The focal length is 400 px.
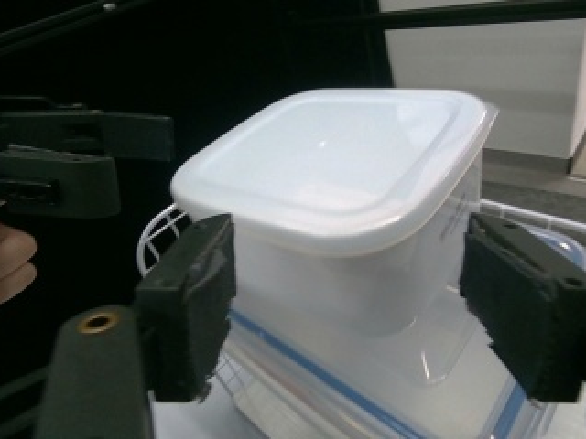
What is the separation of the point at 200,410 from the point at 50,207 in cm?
40.0

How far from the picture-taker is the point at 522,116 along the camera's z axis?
152.3cm

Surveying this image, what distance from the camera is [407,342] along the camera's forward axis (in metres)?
0.161

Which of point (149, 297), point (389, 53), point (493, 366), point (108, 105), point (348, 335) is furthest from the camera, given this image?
point (389, 53)

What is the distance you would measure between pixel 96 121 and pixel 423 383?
8.18 inches

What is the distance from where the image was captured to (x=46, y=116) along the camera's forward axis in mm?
212

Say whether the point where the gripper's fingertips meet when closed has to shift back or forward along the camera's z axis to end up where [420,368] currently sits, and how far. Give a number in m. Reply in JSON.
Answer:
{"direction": "forward", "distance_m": 0.039}

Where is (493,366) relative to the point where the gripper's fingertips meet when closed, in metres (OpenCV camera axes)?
(0.059, 0.049, 0.032)

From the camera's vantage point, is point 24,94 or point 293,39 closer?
point 24,94

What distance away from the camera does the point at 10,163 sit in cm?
14.7

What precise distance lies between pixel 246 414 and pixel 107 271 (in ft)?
2.872

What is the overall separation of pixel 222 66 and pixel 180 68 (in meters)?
0.144

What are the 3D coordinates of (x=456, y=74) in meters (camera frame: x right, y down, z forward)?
(0.673, -0.598, 1.589)

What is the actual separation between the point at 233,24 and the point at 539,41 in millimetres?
1039

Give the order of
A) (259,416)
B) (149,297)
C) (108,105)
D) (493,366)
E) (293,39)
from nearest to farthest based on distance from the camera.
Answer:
1. (149,297)
2. (493,366)
3. (259,416)
4. (108,105)
5. (293,39)

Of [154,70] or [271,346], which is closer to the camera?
[271,346]

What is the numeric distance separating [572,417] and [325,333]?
323 mm

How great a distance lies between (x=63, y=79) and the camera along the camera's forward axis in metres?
1.008

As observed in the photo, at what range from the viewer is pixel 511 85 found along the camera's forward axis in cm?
147.5

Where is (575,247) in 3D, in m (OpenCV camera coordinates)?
(0.128, 0.013, 0.172)

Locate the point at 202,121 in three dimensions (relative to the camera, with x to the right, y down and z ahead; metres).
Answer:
(-0.290, -0.316, 1.302)

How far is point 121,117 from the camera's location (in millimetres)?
225

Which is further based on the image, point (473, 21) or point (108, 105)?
point (108, 105)

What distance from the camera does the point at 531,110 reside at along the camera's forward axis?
1.489 metres

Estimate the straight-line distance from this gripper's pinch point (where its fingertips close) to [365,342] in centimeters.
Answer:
7.4

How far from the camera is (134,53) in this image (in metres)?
1.101

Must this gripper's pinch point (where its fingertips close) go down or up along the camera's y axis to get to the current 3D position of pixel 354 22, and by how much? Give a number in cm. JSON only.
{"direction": "up", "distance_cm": 56.5}
